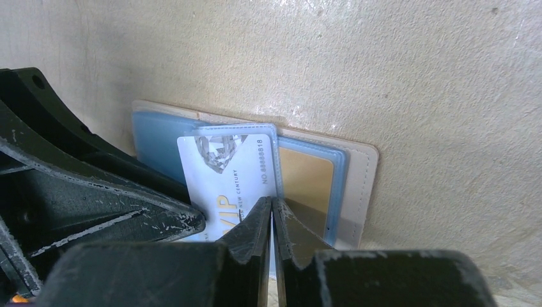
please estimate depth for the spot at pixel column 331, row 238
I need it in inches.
About 5.9 inches from the camera.
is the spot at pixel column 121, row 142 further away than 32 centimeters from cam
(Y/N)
N.
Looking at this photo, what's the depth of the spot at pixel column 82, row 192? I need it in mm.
Looks like 133 millimeters.
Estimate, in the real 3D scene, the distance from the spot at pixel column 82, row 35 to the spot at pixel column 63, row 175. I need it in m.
approx 0.123 meters
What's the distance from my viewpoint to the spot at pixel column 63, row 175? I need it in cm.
Close to 12.1 centimeters.
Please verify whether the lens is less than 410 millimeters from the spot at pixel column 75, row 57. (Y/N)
Y.
